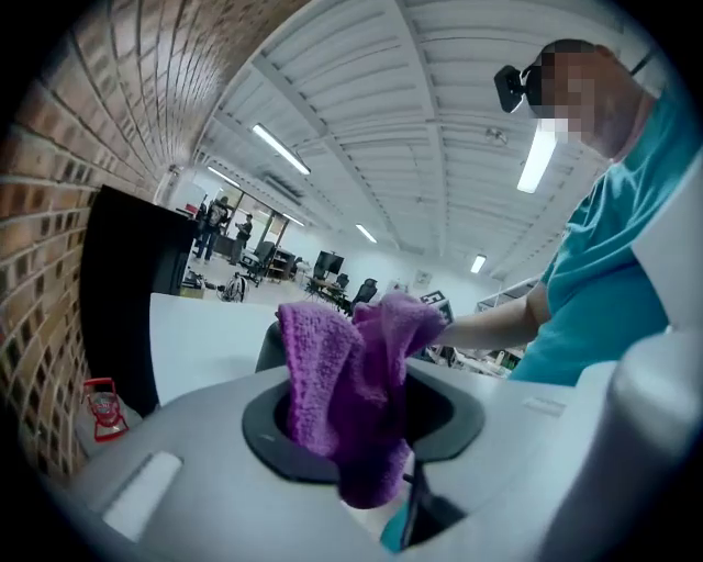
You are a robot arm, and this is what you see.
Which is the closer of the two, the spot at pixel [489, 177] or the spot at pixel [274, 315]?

The spot at pixel [274, 315]

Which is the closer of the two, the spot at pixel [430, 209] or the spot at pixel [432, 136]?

The spot at pixel [432, 136]

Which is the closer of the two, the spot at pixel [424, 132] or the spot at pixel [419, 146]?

The spot at pixel [424, 132]

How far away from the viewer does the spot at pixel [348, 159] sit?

Approximately 7.9 feet

